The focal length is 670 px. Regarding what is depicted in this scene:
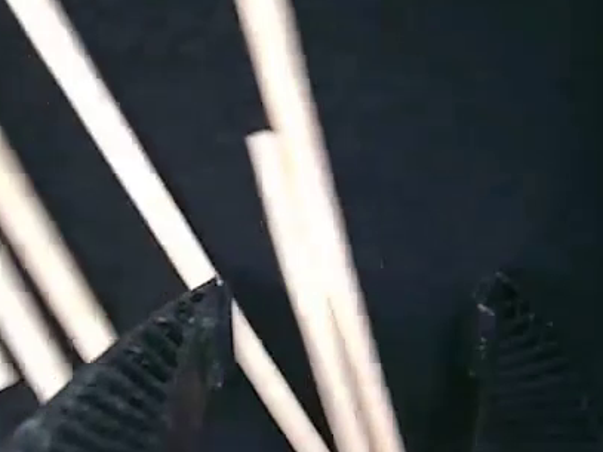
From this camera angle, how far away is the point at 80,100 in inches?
4.71

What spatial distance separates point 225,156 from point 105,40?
0.029 meters

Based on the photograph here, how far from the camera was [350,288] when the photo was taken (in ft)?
0.433

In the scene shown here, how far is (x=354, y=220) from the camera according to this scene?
0.423 ft

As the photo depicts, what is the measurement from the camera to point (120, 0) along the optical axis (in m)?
0.116

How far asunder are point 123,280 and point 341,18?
6.4cm

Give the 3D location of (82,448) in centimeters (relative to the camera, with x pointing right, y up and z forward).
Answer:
(-2.9, -2.9, 8.8)

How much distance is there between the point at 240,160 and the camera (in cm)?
12.4

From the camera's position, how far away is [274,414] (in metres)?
0.138

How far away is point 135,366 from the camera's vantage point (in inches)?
4.09

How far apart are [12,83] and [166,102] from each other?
27mm

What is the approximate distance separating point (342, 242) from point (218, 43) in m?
0.044

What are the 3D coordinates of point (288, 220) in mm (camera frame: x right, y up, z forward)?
(-3, 1, 128)

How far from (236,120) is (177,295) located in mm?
36

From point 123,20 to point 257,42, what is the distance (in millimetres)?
23

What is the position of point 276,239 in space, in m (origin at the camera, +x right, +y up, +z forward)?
(-0.005, -0.003, 0.128)

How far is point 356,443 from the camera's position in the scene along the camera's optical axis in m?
0.139

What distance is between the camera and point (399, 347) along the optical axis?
0.136 m
